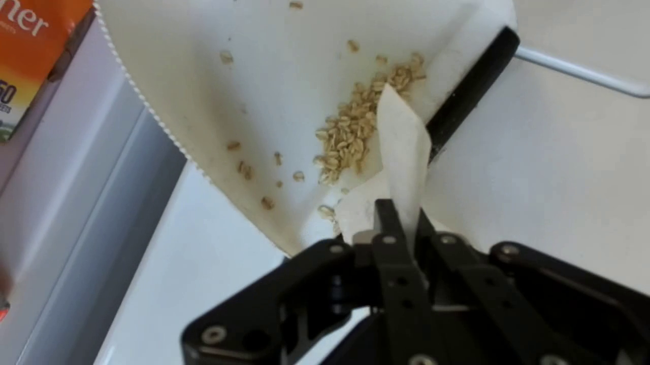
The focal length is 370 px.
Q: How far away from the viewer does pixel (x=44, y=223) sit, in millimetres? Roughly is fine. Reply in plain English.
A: 241 millimeters.
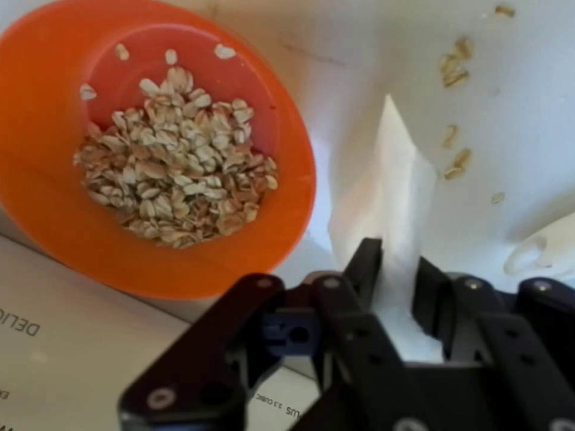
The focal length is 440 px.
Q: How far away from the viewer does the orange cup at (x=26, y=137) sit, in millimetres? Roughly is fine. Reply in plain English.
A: 177 millimeters.
